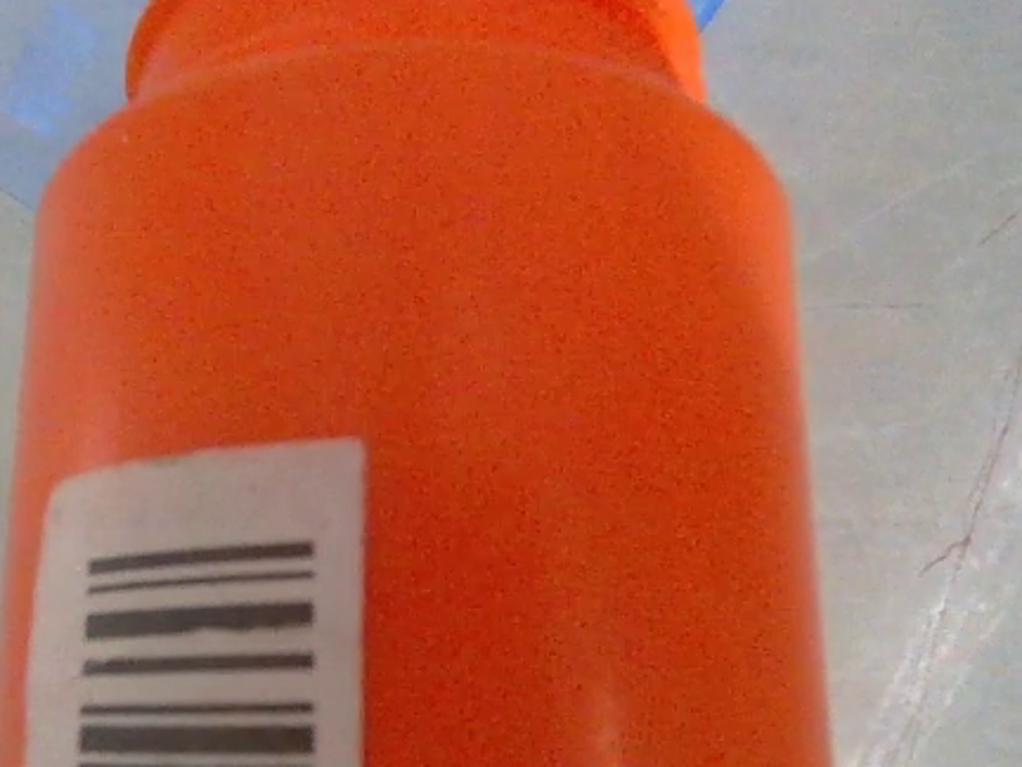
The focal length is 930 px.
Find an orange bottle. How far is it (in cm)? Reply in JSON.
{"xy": [415, 725], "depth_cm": 4.6}
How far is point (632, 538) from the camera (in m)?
0.050
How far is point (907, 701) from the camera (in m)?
0.133
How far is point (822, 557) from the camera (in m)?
0.132
